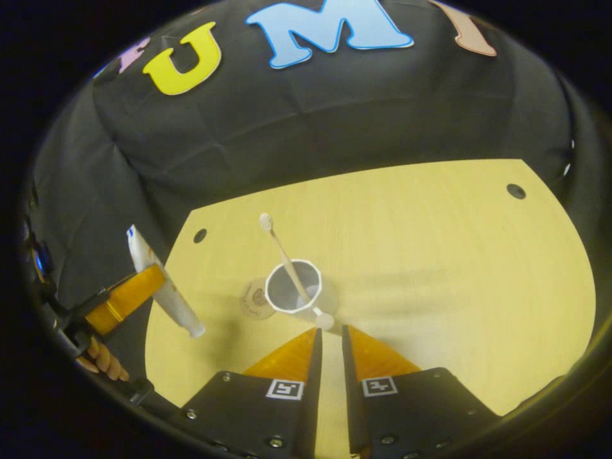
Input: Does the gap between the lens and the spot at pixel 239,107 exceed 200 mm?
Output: yes
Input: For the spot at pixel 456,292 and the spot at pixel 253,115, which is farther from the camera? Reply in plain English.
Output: Between the spot at pixel 456,292 and the spot at pixel 253,115, the more distant from the lens is the spot at pixel 253,115.
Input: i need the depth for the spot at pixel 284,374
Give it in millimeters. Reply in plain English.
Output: From the lens, the spot at pixel 284,374 is about 80 mm away.
